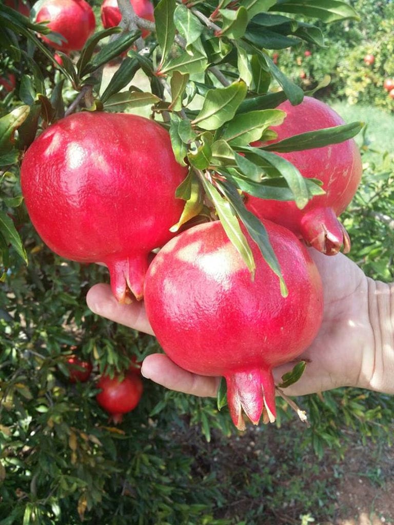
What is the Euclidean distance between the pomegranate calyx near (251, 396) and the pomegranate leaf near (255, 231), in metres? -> About 0.10 metres.
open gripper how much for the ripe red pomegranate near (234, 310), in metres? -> About 0.10 metres.
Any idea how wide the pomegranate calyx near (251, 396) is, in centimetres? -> About 3 centimetres.
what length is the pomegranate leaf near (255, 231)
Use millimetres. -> About 68 millimetres.
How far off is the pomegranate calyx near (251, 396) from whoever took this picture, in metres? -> About 0.45 metres.
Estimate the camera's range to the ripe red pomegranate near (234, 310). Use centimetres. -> About 42 centimetres.
